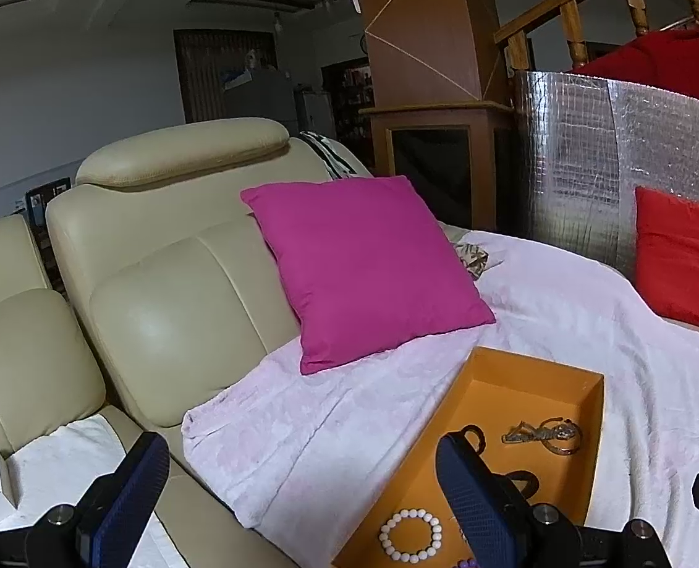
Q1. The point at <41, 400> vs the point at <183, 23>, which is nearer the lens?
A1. The point at <41, 400> is closer.

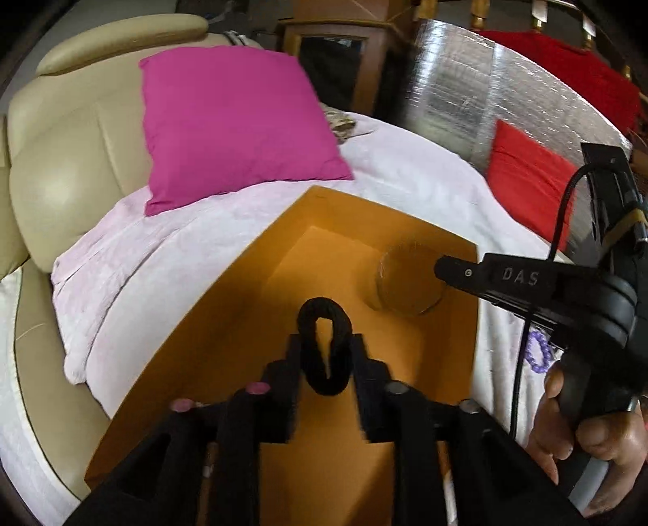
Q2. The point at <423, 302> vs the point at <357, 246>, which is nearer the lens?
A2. The point at <423, 302> is closer.

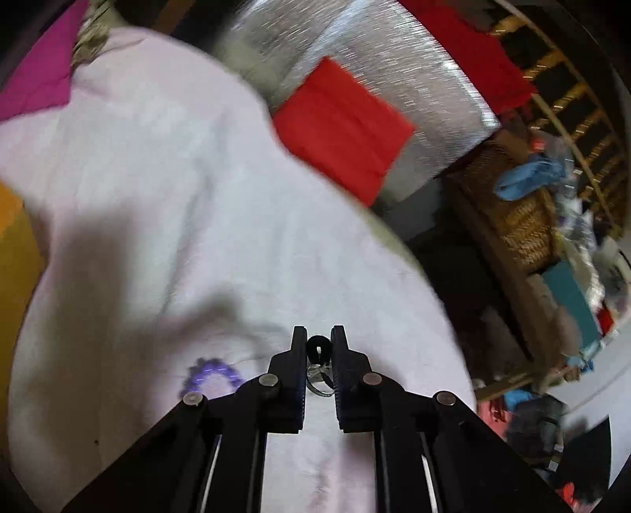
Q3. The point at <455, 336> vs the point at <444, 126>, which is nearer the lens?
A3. The point at <455, 336> is closer.

